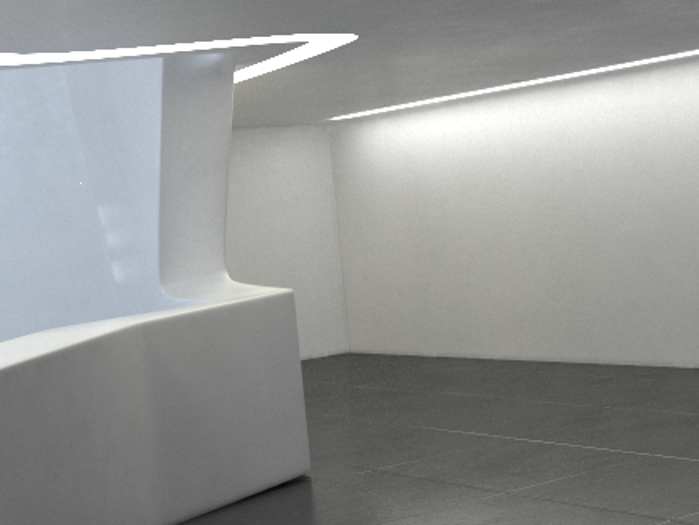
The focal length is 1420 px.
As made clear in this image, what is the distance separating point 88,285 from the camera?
17.1 m

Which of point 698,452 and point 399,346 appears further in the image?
point 399,346

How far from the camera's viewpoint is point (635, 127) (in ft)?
60.2

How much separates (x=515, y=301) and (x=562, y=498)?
941 cm

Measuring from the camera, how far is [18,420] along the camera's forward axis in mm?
8622

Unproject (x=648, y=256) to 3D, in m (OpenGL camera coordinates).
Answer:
(3.86, 0.08, -18.40)

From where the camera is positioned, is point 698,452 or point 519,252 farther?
point 519,252

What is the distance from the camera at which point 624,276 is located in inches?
739

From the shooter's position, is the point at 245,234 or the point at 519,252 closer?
the point at 519,252

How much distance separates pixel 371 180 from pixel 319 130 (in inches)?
56.3

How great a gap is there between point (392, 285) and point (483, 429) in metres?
8.09

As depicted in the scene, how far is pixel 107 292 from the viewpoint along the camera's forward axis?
1692cm

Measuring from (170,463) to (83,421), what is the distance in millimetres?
1841

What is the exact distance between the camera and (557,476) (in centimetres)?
1207

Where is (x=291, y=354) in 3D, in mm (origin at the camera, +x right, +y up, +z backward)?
(-527, -838, -12985)

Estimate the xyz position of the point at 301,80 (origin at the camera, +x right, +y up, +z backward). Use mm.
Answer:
(-536, 2026, -15752)

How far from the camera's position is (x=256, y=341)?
12.6m

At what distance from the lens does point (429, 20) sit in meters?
11.5

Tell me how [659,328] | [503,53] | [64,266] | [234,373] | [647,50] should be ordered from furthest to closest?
[659,328] > [64,266] > [647,50] > [503,53] > [234,373]

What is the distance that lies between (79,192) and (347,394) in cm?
439

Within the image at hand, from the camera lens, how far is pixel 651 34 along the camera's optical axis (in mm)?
14175

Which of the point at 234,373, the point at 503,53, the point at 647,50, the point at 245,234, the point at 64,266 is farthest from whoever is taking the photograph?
the point at 245,234

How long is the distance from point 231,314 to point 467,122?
370 inches
